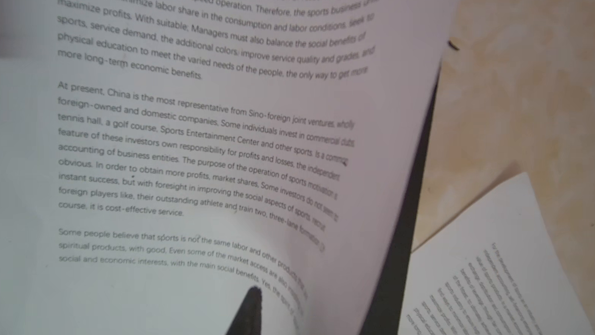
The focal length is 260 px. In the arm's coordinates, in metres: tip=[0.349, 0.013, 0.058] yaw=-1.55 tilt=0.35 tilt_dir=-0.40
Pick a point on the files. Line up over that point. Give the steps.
Files: at (164, 125)
Where the gripper would land: (274, 241)
Error right in the picture: about -0.052 m
Error up in the picture: about 0.059 m
Picture right, in the arm's axes = (cos(yaw), sin(yaw)) = (cos(-1.55), sin(-1.55)) = (0.021, -1.000)
Picture up, in the arm's axes = (-sin(yaw), cos(yaw)) = (1.000, 0.021)
Move = error right * picture right + error up * picture up = -0.052 * (0.021, -1.000) + 0.059 * (1.000, 0.021) = (0.058, 0.053) m
New position = tip + move = (0.349, 0.013) + (0.058, 0.053) = (0.407, 0.066) m
Distance to move = sqrt(0.058^2 + 0.053^2) = 0.079 m
Lined up to begin with (within 0.02 m)? 0.079 >= 0.02, so no
